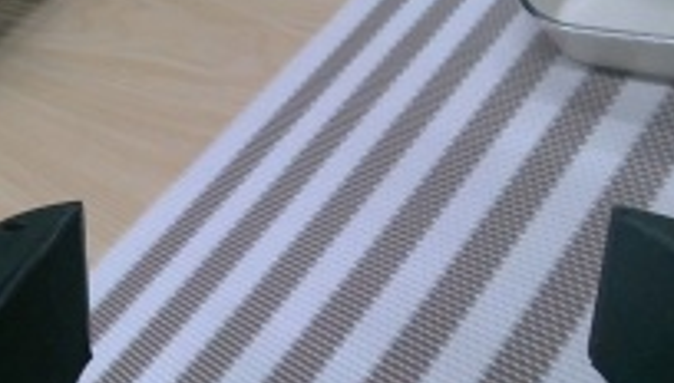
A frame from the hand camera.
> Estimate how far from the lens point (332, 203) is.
20.9 cm
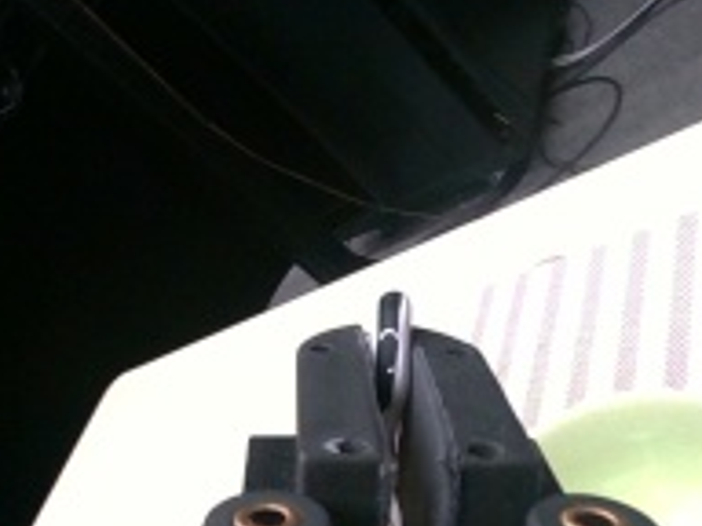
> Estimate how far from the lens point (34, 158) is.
149.8 cm
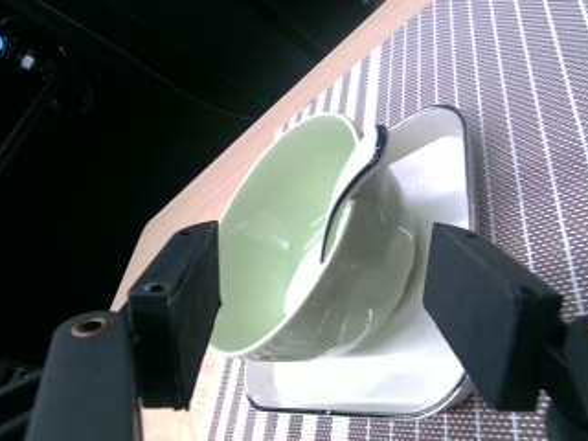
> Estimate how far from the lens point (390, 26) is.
33.2 cm
